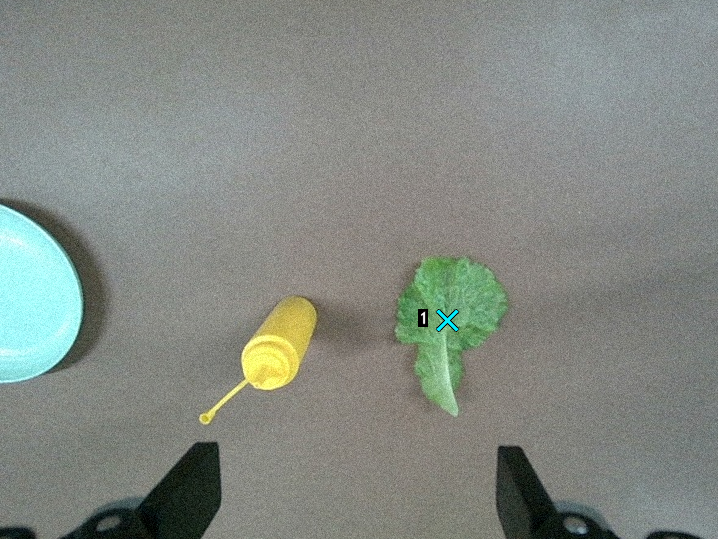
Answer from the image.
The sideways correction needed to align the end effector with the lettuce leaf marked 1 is 7.2 cm to the right.
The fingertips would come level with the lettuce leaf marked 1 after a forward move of 34.3 cm.
